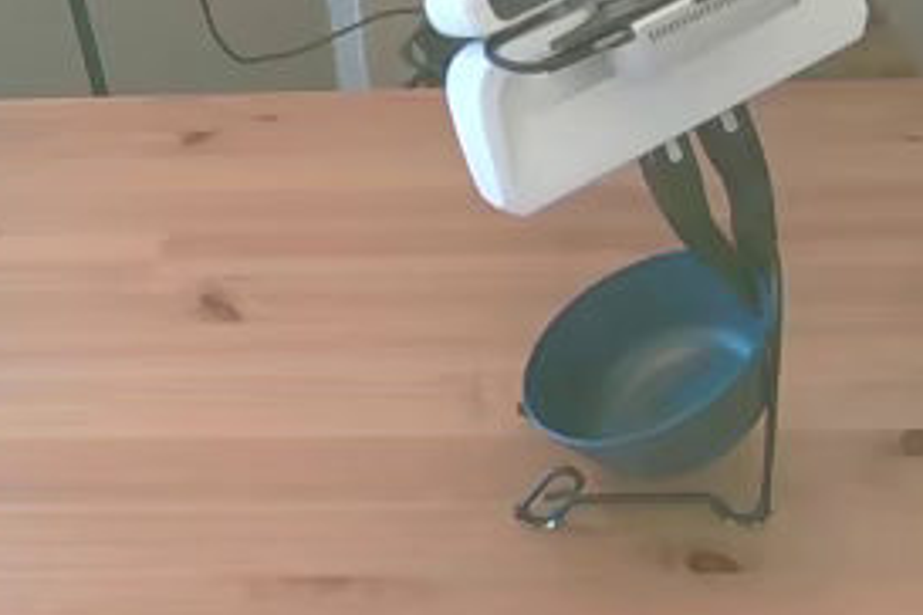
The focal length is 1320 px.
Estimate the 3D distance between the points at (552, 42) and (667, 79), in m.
0.059
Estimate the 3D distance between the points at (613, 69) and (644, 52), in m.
0.016
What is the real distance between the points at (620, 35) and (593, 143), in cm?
4.9
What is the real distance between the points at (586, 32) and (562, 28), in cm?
1.7
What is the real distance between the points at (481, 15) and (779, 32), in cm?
14.7
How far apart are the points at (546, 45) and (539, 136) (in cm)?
4.0
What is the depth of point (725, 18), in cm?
59.4
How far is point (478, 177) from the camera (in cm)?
58.3
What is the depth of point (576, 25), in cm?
56.3
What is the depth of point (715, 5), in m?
0.594
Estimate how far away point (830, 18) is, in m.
0.610
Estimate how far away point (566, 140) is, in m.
0.576
